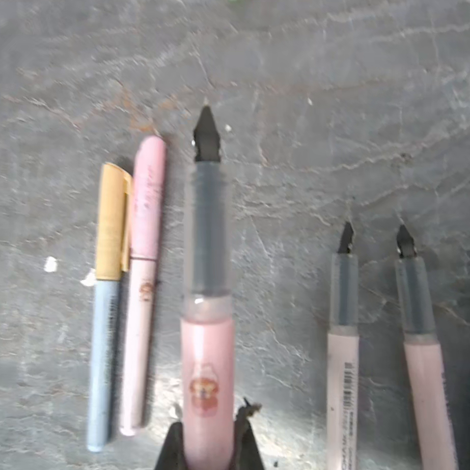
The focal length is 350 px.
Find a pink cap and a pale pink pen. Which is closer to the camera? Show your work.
Pink cap: at (149, 160), depth ≈ 17.9 cm
Pale pink pen: at (343, 319), depth ≈ 14.4 cm
Comparison: 14.4 < 17.9
Answer: pale pink pen
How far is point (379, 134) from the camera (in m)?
0.15
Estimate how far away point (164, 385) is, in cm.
17.5
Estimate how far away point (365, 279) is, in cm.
14.9
